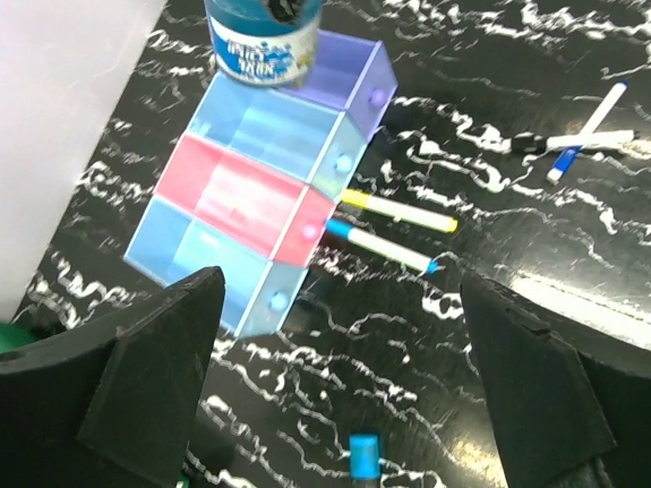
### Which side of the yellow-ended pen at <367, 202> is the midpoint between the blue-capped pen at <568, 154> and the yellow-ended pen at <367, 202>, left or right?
Right.

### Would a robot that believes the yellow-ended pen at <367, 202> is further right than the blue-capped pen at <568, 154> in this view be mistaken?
Yes.

